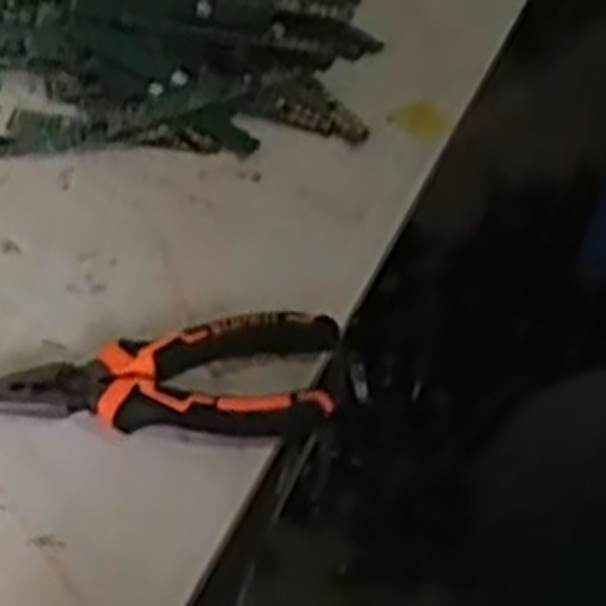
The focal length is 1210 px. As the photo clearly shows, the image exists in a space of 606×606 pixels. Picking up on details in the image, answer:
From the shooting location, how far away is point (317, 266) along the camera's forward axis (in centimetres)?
51.8

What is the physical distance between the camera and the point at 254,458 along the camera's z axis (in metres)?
0.456

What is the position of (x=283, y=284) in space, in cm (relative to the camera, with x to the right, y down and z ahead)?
(-0.9, -0.7, 51.0)

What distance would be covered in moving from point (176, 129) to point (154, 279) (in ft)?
0.291

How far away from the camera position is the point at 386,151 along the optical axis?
58.2 centimetres

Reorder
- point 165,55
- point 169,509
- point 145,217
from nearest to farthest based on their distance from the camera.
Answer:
point 169,509 < point 145,217 < point 165,55

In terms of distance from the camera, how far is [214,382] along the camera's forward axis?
0.489 meters

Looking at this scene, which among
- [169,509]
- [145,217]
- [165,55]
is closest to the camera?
[169,509]

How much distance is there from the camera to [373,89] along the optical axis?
608 mm

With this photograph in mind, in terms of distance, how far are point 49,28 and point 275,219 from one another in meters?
0.162

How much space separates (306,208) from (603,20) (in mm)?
655

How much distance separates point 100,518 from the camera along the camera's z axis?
439 mm

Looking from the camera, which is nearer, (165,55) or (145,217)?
(145,217)

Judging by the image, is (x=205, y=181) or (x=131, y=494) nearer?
(x=131, y=494)

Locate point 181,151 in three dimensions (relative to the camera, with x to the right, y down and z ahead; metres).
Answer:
(-0.057, -0.071, 0.571)

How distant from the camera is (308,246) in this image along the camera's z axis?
52.8 centimetres

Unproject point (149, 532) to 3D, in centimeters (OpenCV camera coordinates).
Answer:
(-5.6, 8.4, 43.7)

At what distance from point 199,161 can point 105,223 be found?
5.9cm

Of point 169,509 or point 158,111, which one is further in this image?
point 158,111

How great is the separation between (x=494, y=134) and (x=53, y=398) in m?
0.728

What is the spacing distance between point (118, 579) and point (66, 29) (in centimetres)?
29.7

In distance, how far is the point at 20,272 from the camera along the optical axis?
20.44 inches

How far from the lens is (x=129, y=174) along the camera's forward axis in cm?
55.6
